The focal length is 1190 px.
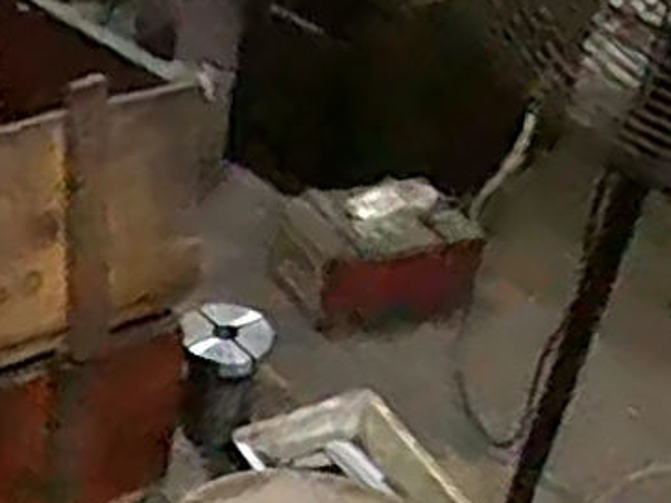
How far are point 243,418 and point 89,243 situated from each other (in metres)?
0.269

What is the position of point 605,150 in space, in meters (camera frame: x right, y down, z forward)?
(0.609, -0.225, 2.801)

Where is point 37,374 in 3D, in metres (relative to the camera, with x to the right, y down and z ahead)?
(-0.181, 0.075, 0.707)

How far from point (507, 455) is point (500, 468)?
1.17 inches

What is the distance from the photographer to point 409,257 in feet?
7.885

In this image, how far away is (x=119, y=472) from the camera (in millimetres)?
819

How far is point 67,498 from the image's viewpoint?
0.790 m

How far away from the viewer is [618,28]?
2398mm

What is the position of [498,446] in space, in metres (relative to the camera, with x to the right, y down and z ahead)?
(0.312, 0.380, 2.317)

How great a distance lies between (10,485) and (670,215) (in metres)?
2.158

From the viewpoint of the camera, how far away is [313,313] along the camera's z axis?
2433mm

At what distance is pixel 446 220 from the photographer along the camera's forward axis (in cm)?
243.1

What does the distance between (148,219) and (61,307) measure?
7.4 centimetres

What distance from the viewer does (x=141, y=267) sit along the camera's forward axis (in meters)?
0.721

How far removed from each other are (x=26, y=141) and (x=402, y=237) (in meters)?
1.765

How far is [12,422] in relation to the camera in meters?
0.738

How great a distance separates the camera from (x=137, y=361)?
2.571ft
